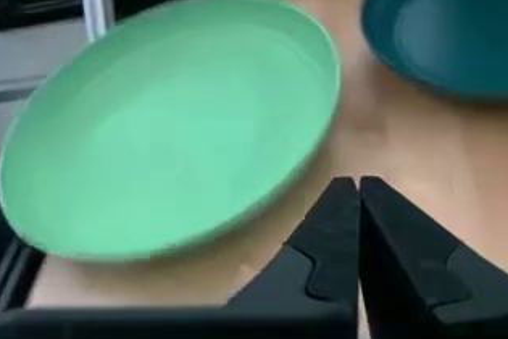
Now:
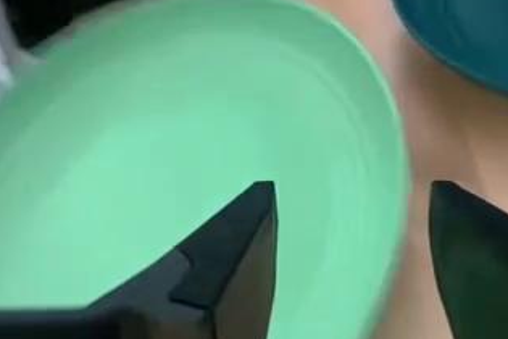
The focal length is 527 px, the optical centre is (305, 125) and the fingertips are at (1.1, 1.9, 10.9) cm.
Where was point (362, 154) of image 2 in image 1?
[318, 103]
